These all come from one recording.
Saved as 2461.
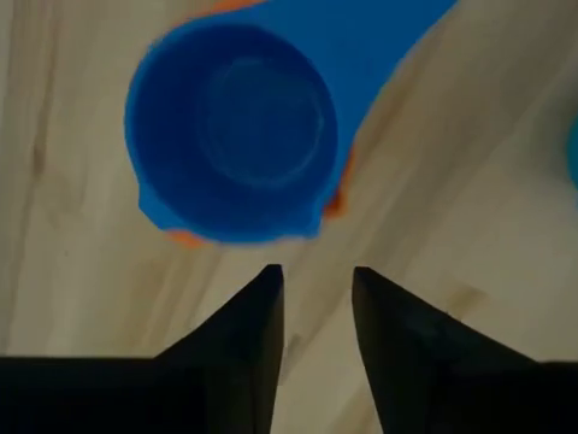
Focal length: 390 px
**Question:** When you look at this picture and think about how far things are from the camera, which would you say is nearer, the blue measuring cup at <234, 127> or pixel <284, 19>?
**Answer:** pixel <284, 19>

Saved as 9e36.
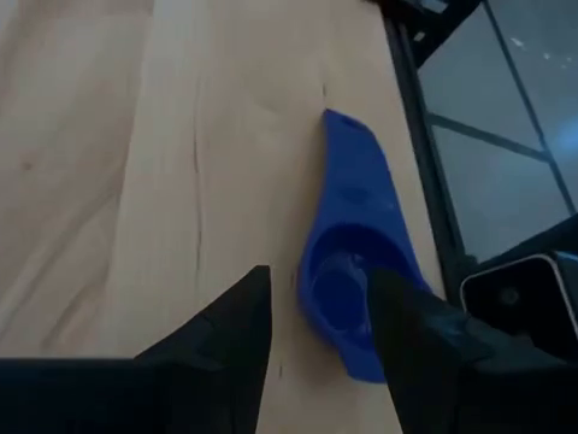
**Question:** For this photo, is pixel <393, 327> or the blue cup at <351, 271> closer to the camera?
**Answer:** pixel <393, 327>

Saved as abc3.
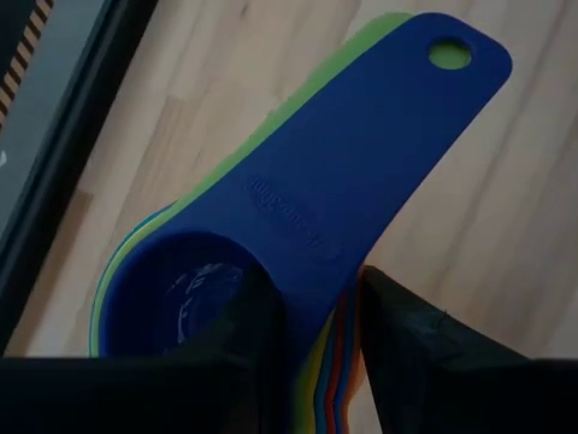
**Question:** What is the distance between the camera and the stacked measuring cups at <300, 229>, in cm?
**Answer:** about 8.8 cm

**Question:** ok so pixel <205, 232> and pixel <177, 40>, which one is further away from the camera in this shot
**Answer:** pixel <177, 40>

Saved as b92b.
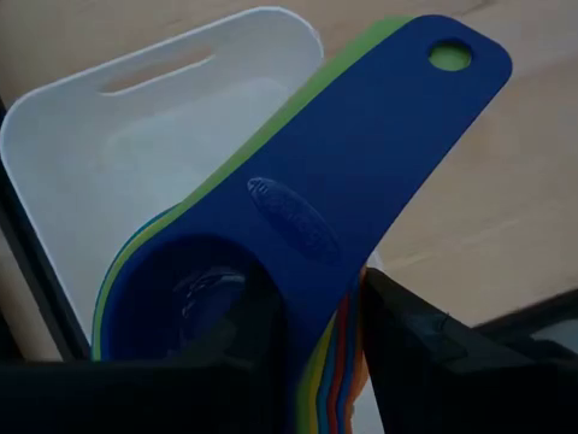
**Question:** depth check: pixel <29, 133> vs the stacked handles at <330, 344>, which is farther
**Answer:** pixel <29, 133>

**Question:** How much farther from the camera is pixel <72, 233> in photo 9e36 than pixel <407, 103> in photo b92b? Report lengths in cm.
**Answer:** 3.9 cm

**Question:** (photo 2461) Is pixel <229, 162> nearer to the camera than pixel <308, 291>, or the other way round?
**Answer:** pixel <229, 162>

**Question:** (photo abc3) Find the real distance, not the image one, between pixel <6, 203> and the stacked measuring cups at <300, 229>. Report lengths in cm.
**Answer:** about 168.3 cm

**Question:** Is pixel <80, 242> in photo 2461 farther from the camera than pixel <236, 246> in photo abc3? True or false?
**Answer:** true

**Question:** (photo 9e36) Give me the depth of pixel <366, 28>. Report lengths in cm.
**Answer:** about 26.5 cm

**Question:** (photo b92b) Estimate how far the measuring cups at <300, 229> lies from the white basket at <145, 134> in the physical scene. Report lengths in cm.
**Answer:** about 18.4 cm

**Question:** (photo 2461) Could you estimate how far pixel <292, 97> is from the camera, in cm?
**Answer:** about 15.8 cm

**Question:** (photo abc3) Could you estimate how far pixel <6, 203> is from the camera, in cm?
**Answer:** about 141.5 cm

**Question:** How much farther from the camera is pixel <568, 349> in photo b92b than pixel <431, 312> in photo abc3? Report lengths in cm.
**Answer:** 20.2 cm

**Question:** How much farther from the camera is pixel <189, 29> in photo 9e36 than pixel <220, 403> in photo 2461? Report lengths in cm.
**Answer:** 15.6 cm

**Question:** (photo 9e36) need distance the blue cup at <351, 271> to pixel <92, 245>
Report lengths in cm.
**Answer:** about 9.5 cm

